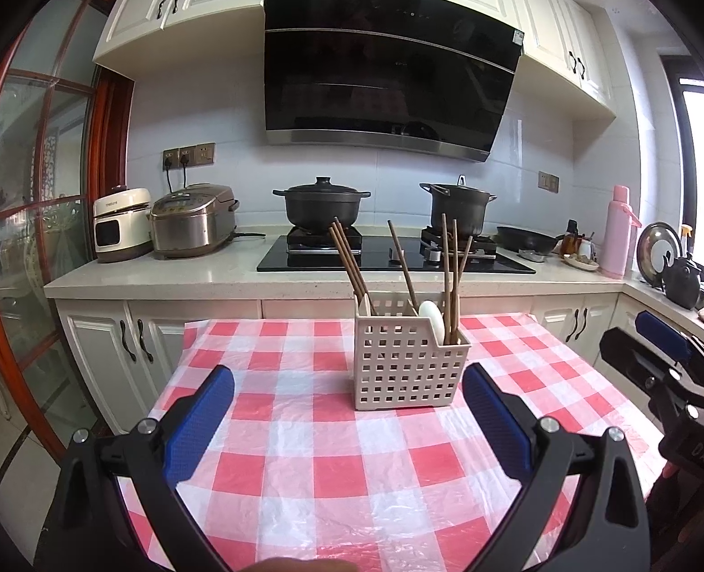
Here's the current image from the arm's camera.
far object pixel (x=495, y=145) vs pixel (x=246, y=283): pixel (x=495, y=145)
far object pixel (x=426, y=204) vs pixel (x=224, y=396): pixel (x=426, y=204)
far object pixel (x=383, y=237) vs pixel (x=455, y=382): pixel (x=383, y=237)
